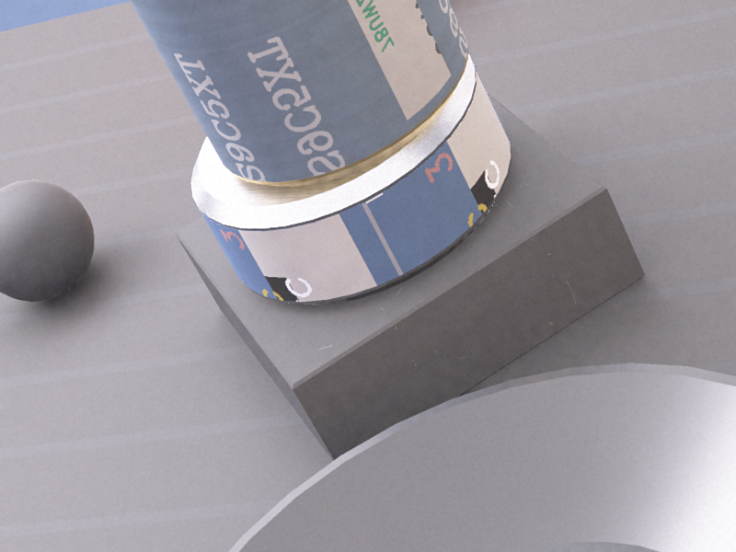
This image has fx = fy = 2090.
Q1. Which sits in front relative to the camera, pixel (28, 4) or the ball @ (42, 240)?
A1. The ball @ (42, 240)

Q2. distance from camera to pixel (580, 221) in mm?
A2. 554 mm

Q3. Compare pixel (45, 211) with pixel (379, 152): which one is closer to the camera?
A3. Pixel (379, 152)

Q4. What's the distance to pixel (253, 122) from the camera position in mm?
A4. 531 mm

Q5. Distance, the ball @ (42, 240) to pixel (253, 122) in mm?
A5. 158 mm

Q6. Camera distance of pixel (559, 433) in mm?
A6. 509 mm

Q7. does pixel (507, 343) exceed 300 mm in distance from the camera
A7. Yes

